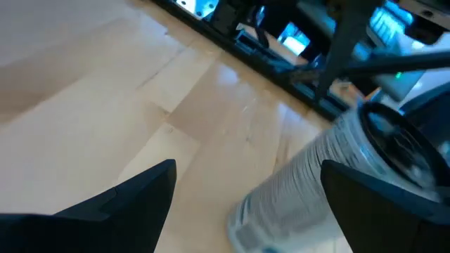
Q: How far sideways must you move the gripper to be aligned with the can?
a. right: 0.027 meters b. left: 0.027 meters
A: a
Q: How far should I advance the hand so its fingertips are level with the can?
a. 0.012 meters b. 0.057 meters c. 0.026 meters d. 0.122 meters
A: c
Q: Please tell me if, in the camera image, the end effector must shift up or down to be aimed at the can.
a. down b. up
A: a
